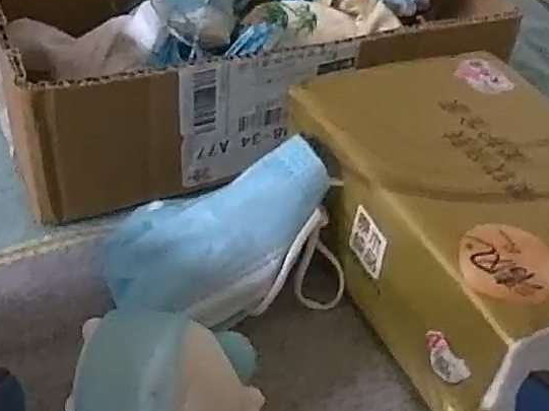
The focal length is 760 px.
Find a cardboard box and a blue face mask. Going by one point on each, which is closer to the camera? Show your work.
Cardboard box: pixel (118, 136), depth ≈ 27.2 cm
Blue face mask: pixel (214, 232), depth ≈ 24.3 cm
Comparison: 24.3 < 27.2
Closer: blue face mask
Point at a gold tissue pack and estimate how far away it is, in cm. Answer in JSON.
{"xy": [483, 227], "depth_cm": 21.9}
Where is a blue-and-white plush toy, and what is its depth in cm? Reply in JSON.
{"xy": [158, 395], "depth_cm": 19.8}
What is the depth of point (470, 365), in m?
0.209
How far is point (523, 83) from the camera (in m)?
0.287
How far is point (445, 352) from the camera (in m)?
0.219
